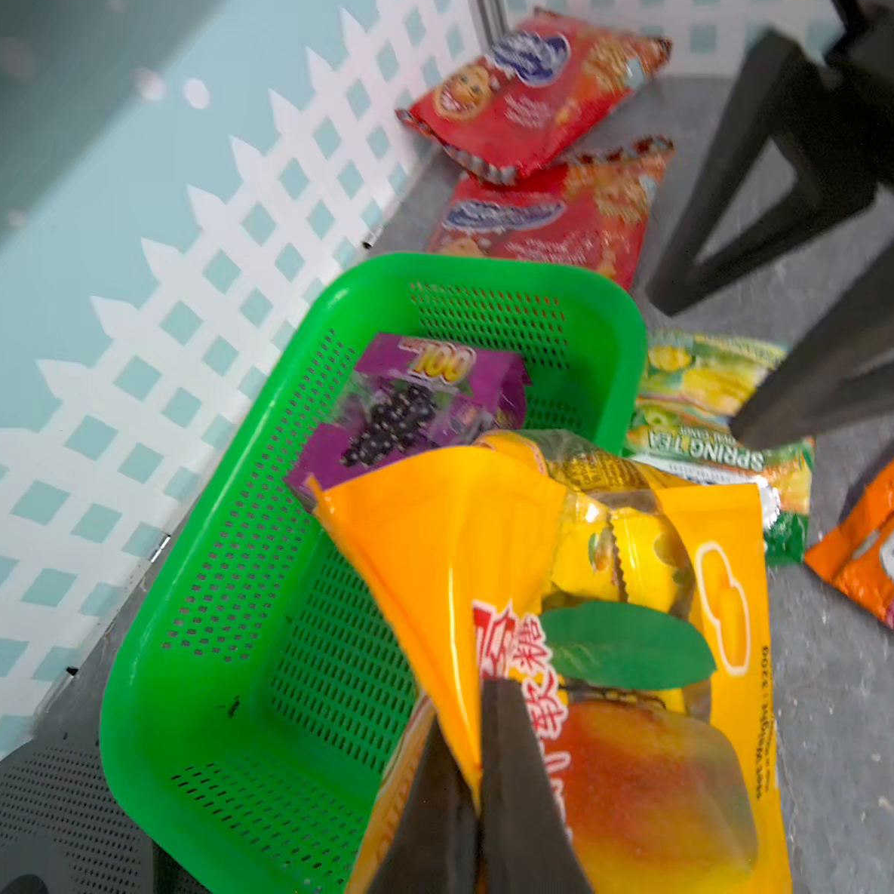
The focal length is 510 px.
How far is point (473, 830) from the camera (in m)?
0.067
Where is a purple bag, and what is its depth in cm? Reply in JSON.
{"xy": [429, 392], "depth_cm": 38.7}
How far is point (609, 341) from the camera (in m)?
0.343
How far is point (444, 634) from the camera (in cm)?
7.8
